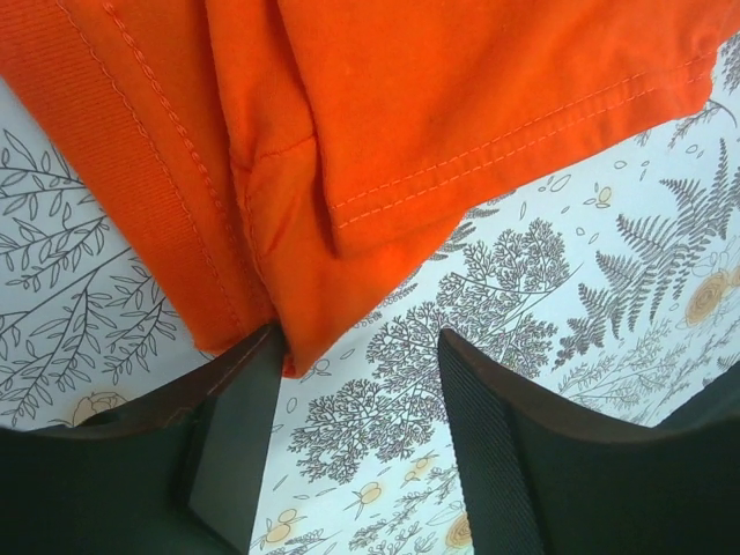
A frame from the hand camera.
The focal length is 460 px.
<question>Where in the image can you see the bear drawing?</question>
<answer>not found</answer>
<question>Where in the image can you see the shirt?</question>
<answer>column 347, row 150</answer>
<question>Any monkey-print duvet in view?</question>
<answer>no</answer>
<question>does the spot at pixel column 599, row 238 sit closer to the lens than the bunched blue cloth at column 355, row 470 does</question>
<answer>bunched blue cloth not visible</answer>
